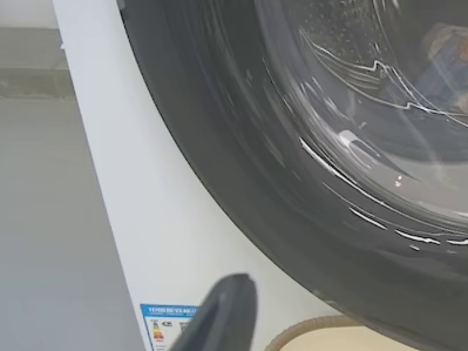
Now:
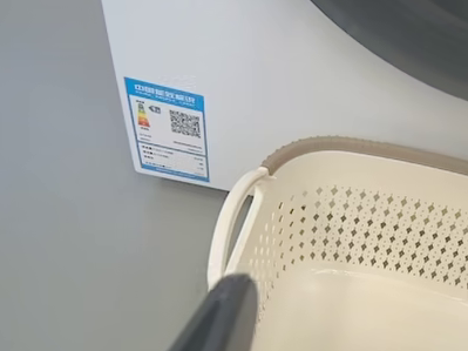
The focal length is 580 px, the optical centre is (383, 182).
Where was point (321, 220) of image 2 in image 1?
out of view
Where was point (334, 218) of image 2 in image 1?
out of view
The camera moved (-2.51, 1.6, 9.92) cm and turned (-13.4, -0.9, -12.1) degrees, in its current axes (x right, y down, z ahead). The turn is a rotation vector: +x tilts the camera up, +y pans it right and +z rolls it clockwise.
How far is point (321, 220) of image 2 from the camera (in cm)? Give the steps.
Same point in image 1: out of view, so can't triangulate
Depth ≈ 46.9 cm
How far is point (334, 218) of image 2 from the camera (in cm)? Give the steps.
Same point in image 1: out of view, so can't triangulate
Depth ≈ 47.0 cm
